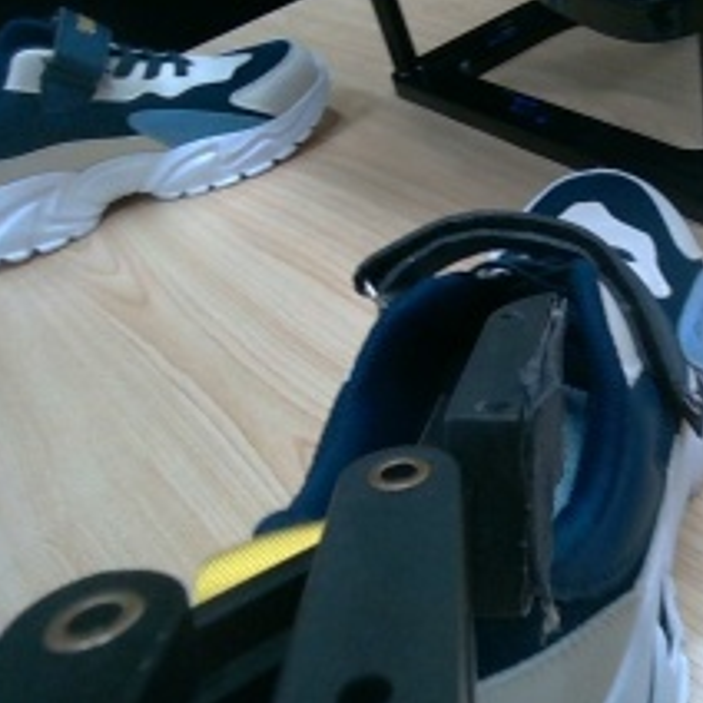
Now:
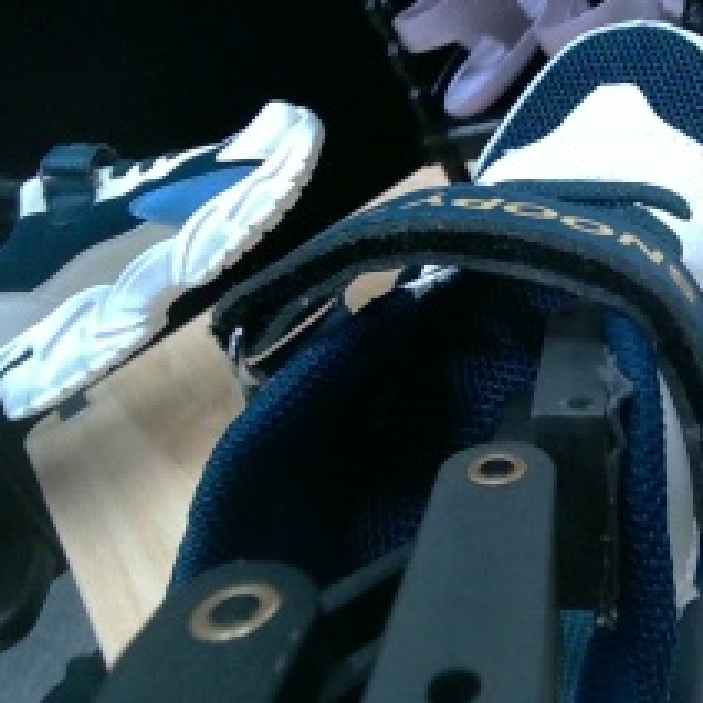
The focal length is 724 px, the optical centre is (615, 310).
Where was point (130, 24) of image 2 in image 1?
out of view
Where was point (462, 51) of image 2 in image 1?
out of view
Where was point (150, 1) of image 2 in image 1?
out of view
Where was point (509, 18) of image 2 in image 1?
out of view
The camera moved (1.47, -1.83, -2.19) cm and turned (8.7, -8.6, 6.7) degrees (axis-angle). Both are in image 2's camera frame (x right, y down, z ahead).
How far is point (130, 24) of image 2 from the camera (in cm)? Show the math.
Same point in image 1: out of view, so can't triangulate
Depth by eye: about 106.4 cm
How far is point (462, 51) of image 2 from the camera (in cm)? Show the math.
Same point in image 1: out of view, so can't triangulate
Depth by eye: about 39.3 cm
